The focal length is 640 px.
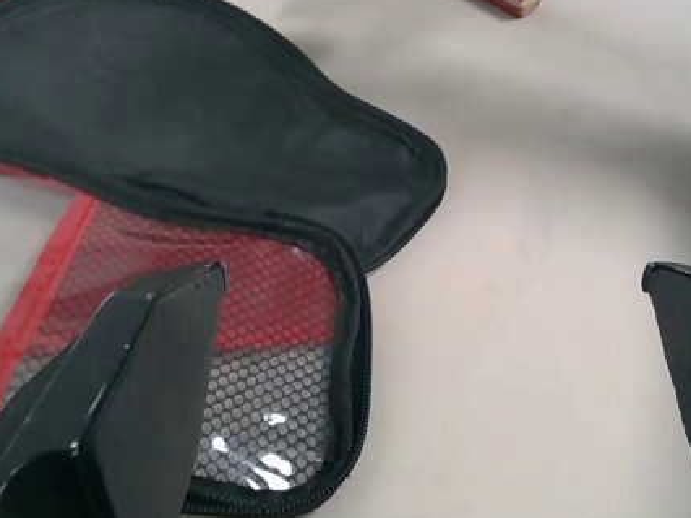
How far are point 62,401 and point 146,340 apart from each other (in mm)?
12

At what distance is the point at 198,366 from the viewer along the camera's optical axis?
0.093m

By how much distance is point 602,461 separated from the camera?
0.227 metres

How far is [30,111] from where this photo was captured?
314mm

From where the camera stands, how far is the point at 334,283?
25.4cm

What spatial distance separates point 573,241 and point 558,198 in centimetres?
3.0

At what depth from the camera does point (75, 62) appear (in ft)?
1.129

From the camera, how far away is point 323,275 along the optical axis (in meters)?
0.257

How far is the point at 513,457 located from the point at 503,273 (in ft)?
0.284

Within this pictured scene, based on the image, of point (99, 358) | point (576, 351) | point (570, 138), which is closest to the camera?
point (99, 358)

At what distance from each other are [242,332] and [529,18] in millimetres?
349

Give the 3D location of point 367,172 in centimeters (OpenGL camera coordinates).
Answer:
(1.1, 4.2, -30.9)

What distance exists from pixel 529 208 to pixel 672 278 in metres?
0.227

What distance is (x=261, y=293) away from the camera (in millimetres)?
250

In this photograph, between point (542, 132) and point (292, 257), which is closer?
point (292, 257)

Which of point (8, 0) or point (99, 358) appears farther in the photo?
point (8, 0)

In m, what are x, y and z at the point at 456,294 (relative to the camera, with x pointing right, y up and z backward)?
(0.047, -0.015, -0.272)

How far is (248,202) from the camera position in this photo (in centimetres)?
28.3

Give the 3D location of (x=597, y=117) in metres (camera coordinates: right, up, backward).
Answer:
(0.153, 0.086, -0.378)

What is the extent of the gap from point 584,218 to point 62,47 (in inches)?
11.45

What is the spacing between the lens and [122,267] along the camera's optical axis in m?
0.253

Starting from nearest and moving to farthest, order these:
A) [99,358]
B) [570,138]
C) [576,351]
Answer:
[99,358]
[576,351]
[570,138]
